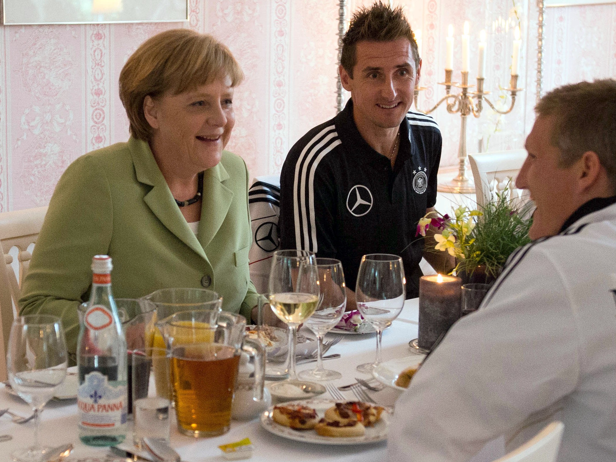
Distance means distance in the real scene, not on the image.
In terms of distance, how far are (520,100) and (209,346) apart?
4.07 metres

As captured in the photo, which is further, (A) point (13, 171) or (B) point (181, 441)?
(A) point (13, 171)

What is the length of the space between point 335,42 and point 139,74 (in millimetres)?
2179

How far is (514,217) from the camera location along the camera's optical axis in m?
2.19

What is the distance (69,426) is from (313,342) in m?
0.56

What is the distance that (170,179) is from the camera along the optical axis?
2601 mm

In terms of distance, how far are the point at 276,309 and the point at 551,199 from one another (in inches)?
21.7

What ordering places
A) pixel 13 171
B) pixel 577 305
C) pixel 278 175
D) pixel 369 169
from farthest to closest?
1. pixel 278 175
2. pixel 13 171
3. pixel 369 169
4. pixel 577 305

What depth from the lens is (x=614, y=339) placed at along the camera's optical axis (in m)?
1.54

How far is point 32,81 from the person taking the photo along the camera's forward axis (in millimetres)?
3671

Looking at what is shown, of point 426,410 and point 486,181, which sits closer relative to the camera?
point 426,410

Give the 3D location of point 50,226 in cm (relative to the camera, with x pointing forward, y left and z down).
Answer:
(242, 59, -1)

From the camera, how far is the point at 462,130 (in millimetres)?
4821

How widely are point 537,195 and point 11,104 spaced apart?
2329 mm

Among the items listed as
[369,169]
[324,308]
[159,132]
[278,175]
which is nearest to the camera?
[324,308]

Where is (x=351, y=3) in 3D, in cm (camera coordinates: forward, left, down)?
(464, -19, -100)

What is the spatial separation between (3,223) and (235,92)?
1713 mm

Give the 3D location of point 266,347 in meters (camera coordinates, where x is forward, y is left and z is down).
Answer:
(2.11, 0.08, 0.23)

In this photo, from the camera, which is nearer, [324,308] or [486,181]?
[324,308]

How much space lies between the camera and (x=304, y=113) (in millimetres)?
4577

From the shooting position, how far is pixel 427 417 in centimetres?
156

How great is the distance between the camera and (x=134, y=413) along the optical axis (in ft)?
5.50

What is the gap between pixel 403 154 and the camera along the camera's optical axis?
10.4 ft
